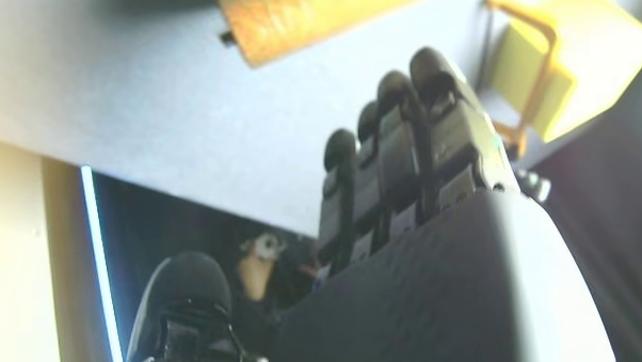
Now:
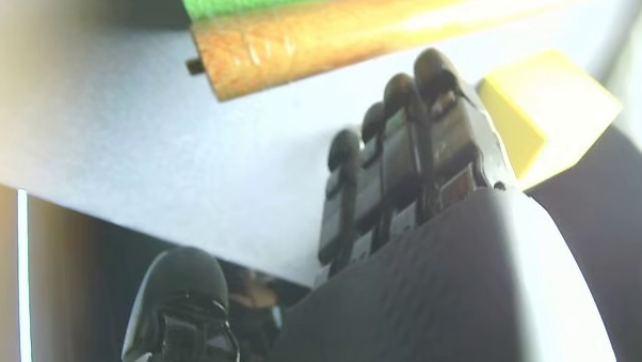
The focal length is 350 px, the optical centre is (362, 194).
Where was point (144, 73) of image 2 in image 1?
[180, 51]
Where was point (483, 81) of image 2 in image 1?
[508, 26]
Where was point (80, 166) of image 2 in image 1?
[135, 143]
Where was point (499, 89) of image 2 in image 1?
[525, 32]
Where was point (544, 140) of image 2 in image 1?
[574, 82]
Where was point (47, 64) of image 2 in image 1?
[98, 52]
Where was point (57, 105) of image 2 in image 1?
[109, 88]
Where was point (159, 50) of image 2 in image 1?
[191, 28]
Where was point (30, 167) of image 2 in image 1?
[93, 147]
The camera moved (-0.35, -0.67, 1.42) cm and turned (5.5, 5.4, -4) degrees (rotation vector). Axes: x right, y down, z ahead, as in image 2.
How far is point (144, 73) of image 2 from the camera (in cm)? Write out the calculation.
Same point in image 1: (180, 51)
Lens distortion: small
Without the rotation = (180, 51) rotated by (-5.5, -5.4, 4) degrees = (153, 69)
Disparity in x = 153 - 144 = 9 px, too small to triangulate
Depth ≈ 17.8 cm
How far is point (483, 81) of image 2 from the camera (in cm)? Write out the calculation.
Same point in image 1: (508, 26)
Lens distortion: small
Without the rotation = (508, 26) rotated by (-5.5, -5.4, 4) degrees = (475, 79)
Disparity in x = 475 - 483 = -8 px, too small to triangulate
Depth ≈ 34.4 cm
